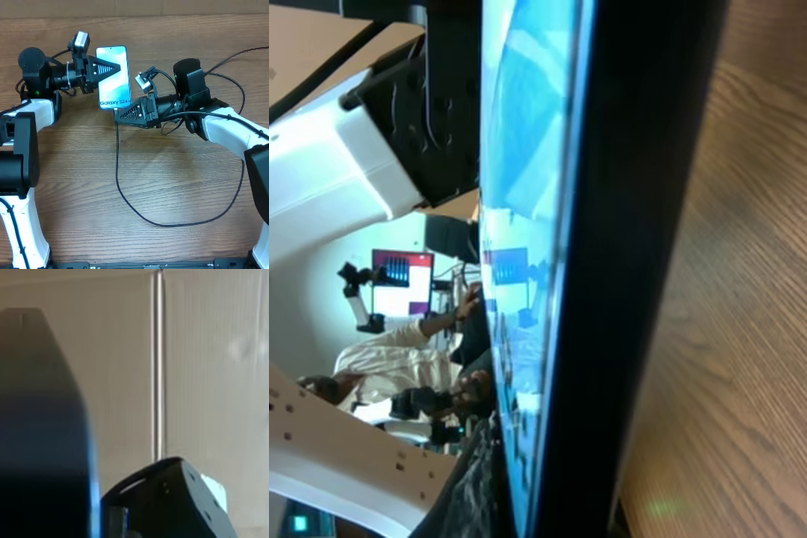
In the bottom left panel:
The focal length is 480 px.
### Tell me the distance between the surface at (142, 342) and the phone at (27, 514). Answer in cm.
about 92.6 centimetres

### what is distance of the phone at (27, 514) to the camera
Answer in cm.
about 5.1 centimetres

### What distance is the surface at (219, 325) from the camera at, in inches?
about 39.2 inches

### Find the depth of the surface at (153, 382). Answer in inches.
about 39.0 inches

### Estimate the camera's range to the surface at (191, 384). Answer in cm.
about 101.2 centimetres

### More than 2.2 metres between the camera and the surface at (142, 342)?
no

